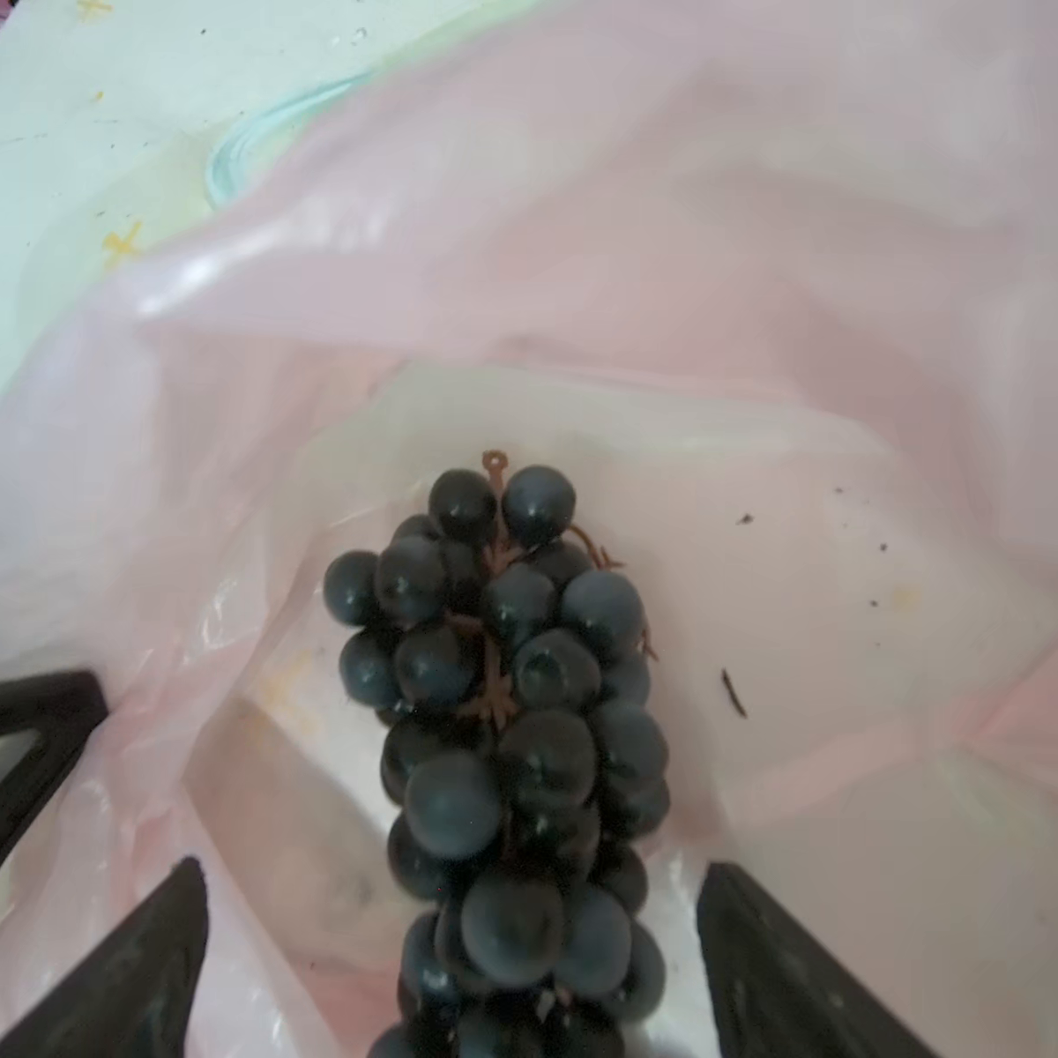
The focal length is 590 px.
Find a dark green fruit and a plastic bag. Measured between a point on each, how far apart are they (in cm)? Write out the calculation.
Dark green fruit: at (538, 504), depth: about 14.6 cm
Plastic bag: at (938, 575), depth: about 15.3 cm
Offset across the image: about 10.6 cm
Depth offset = 15.3 - 14.6 = 0.7 cm
Total distance = sqrt(offset across the image^2 + depth offset^2) = sqrt(10.6^2 + 0.7^2) = 10.6 cm
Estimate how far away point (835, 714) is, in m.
0.152
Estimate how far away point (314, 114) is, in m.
0.236
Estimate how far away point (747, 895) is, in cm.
8.1
